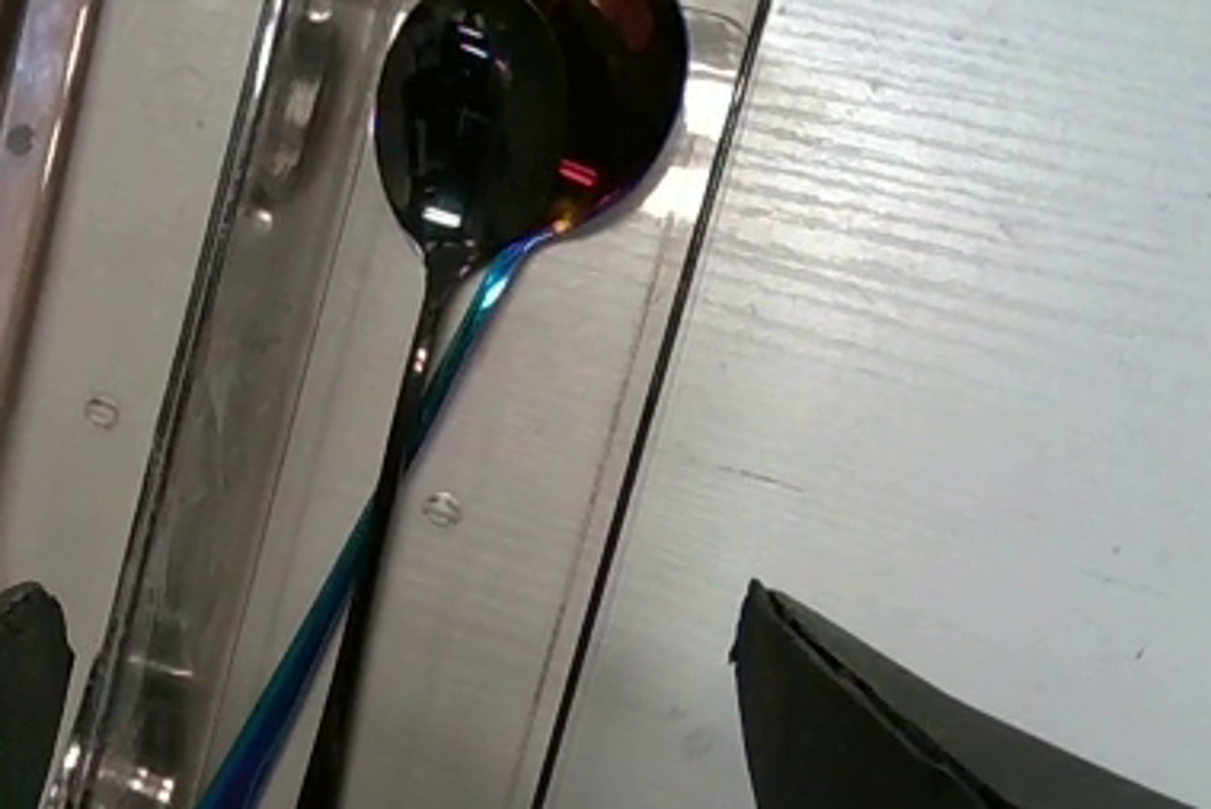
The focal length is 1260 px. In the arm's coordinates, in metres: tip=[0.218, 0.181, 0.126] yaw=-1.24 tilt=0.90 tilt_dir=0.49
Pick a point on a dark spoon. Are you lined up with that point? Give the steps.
Dark spoon: pixel (468, 123)
Going straight down, the gripper lands at: (532, 555)
Error right in the image: about -0.008 m
Error up in the image: about 0.082 m
Image right, in the arm's axes = (cos(yaw), sin(yaw)) = (cos(-1.24), sin(-1.24)) = (0.325, -0.946)
Image up, in the arm's axes = (-sin(yaw), cos(yaw)) = (0.946, 0.325)
Move = error right * image right + error up * image up = -0.008 * (0.325, -0.946) + 0.082 * (0.946, 0.325) = (0.075, 0.034) m
Goal = tip + move = (0.218, 0.181) + (0.075, 0.034) = (0.293, 0.215) m
Distance to move = sqrt(0.075^2 + 0.034^2) = 0.082 m
Lined up (within 0.02 m)? 0.082 >= 0.02, so no
